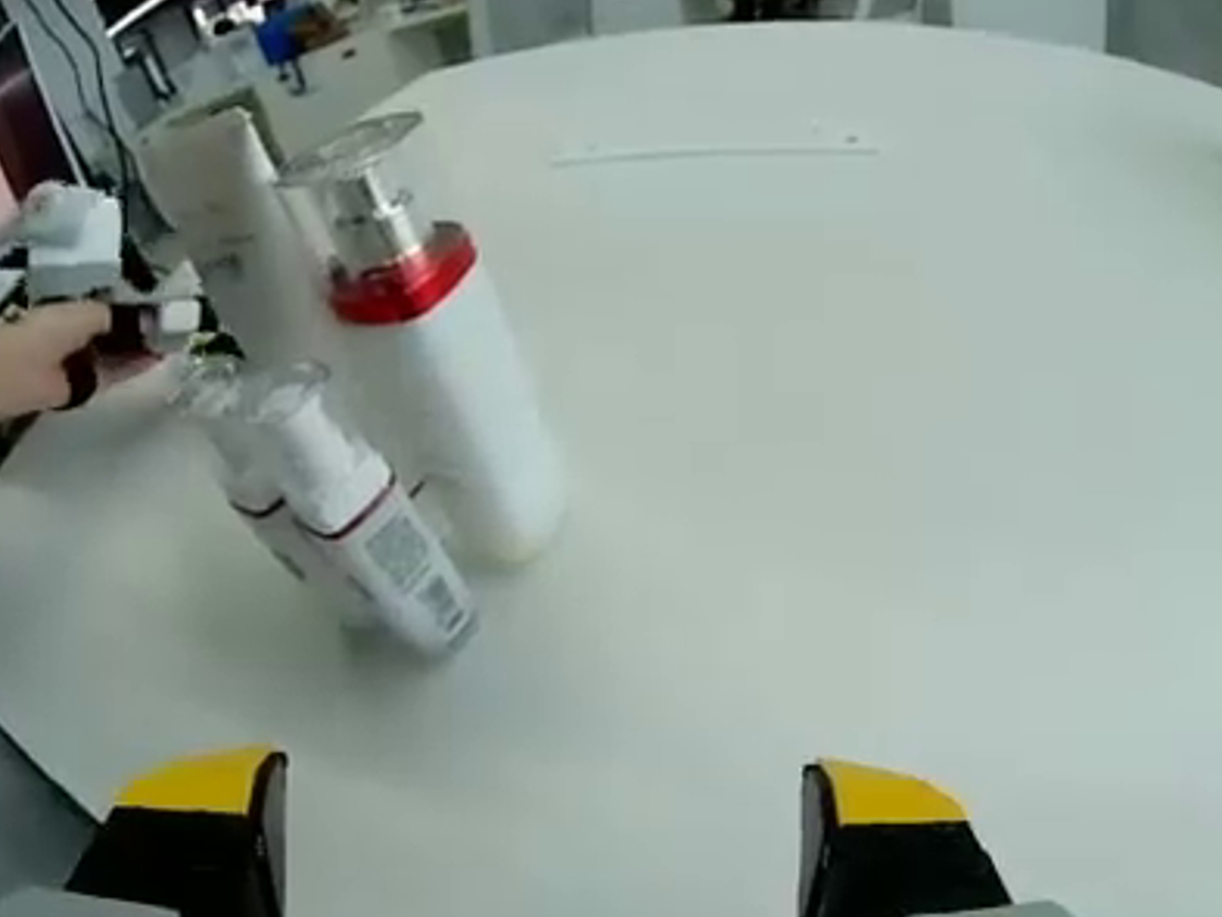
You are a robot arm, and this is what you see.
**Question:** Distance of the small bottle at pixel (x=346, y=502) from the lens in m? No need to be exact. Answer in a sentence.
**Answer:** The estimated depth of the small bottle at pixel (x=346, y=502) from the camera is 0.18 meters.

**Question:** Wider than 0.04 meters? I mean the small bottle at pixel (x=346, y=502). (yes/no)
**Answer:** no

